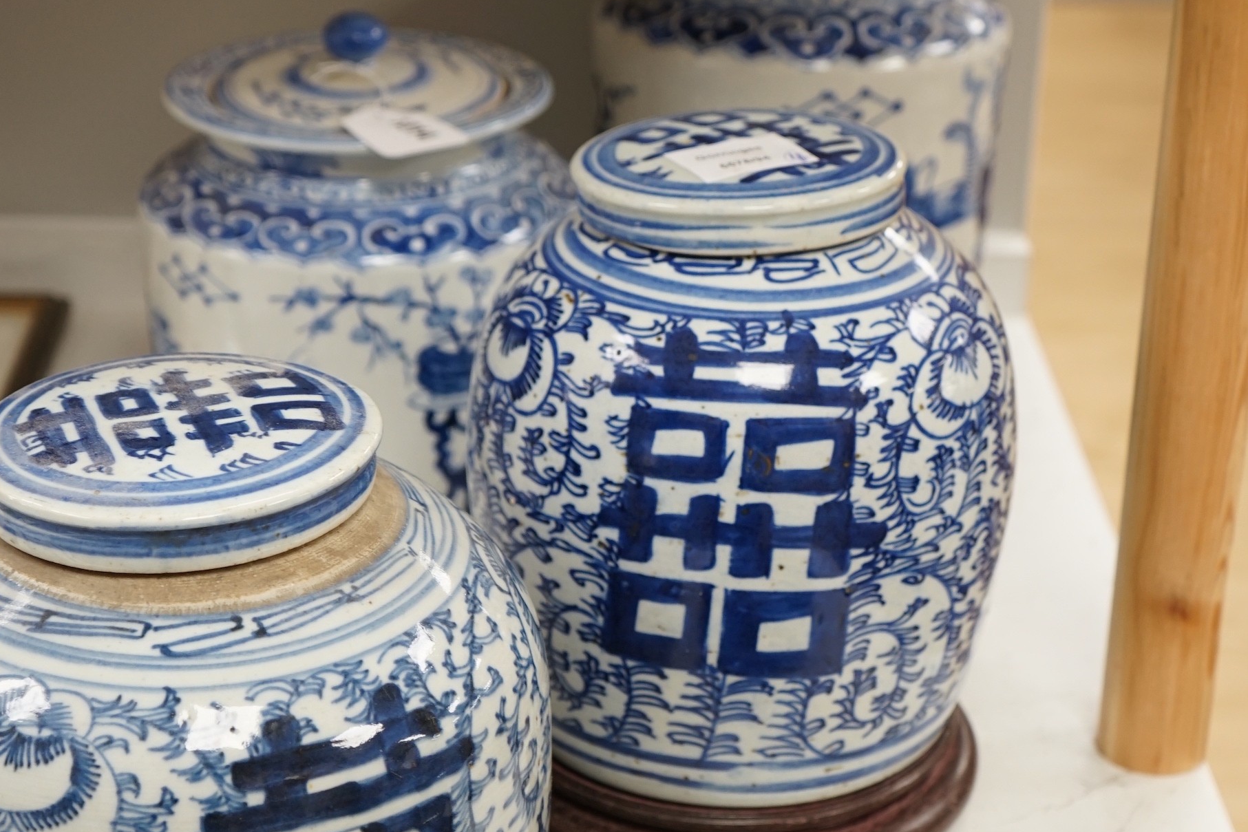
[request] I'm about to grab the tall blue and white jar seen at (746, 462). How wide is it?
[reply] 17.5 centimeters
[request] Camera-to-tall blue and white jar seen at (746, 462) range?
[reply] 102.8 centimeters
